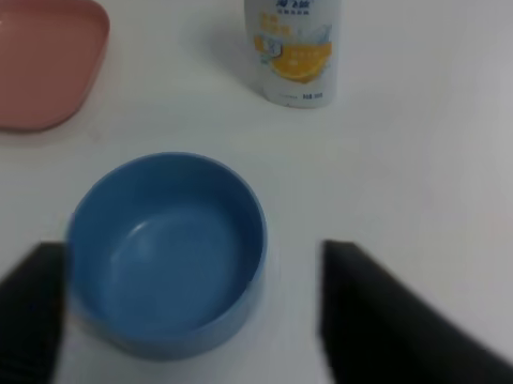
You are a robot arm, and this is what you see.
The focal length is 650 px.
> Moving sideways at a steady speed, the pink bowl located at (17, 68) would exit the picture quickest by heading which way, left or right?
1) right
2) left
2)
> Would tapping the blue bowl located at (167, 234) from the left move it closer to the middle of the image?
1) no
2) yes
2)
